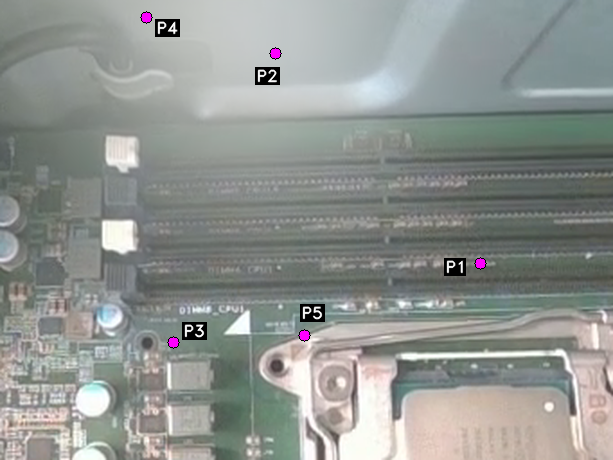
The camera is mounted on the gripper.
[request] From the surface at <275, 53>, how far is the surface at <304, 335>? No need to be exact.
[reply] 0.07 meters
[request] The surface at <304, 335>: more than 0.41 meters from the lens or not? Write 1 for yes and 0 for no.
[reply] 0
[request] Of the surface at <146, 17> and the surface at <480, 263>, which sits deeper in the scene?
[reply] the surface at <480, 263>
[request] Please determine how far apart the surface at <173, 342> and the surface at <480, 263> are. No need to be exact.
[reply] 0.08 meters
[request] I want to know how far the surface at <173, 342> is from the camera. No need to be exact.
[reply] 0.17 meters
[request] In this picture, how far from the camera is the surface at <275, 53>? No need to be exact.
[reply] 0.17 meters
